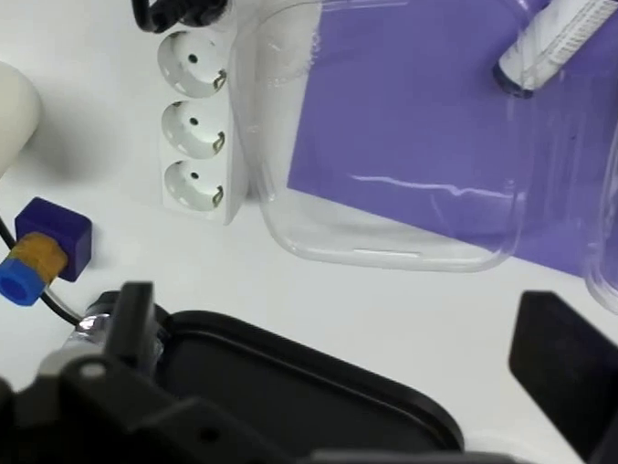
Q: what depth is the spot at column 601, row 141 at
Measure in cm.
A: In this image, the depth of the spot at column 601, row 141 is roughly 36.3 centimeters.
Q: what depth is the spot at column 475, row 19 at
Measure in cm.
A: In this image, the depth of the spot at column 475, row 19 is roughly 34.2 centimeters.
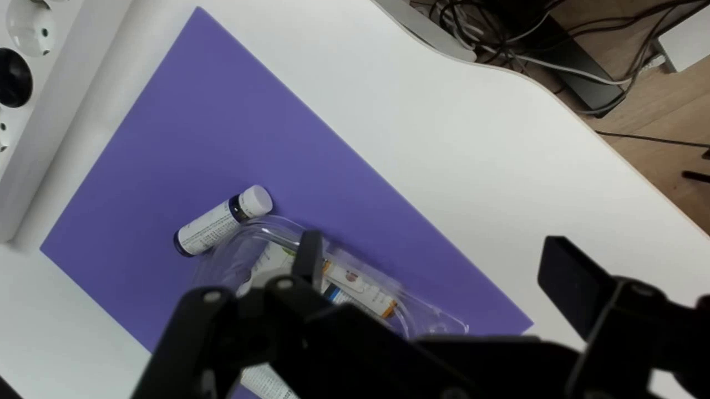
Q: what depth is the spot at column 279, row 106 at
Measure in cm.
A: In this image, the depth of the spot at column 279, row 106 is roughly 28.9 centimeters.
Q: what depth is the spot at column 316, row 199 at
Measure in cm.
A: In this image, the depth of the spot at column 316, row 199 is roughly 29.9 centimeters.
